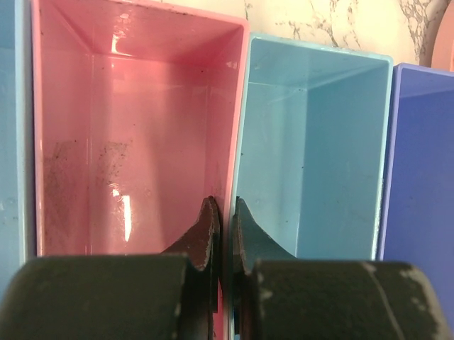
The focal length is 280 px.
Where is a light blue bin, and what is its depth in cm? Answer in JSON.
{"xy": [314, 122], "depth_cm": 18.3}
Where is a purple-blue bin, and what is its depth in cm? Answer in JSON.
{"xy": [416, 237], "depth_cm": 19.2}
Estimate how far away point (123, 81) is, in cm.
15.5
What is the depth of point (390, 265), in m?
0.034
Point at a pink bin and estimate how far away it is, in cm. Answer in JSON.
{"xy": [139, 78], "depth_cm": 15.7}
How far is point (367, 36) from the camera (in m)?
0.209
